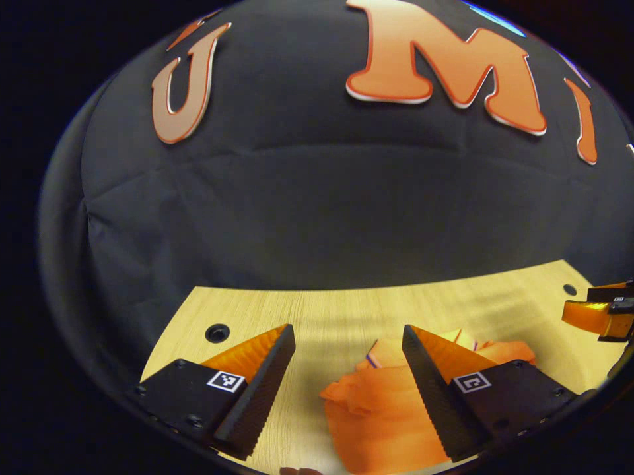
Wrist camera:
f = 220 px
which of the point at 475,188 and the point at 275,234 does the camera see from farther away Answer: the point at 275,234
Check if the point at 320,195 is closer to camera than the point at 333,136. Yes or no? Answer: no
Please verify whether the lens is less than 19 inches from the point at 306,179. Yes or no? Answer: yes
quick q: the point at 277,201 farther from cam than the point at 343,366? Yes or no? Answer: yes
